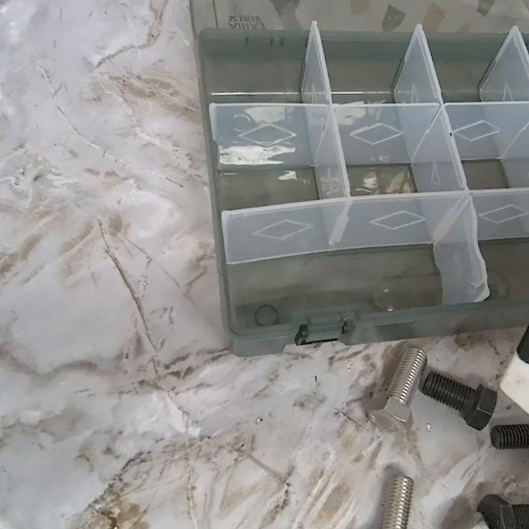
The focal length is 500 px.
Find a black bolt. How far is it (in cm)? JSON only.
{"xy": [472, 401], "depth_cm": 29.6}
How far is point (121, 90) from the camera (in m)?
0.351
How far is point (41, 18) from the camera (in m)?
0.361
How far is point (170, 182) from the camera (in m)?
0.333
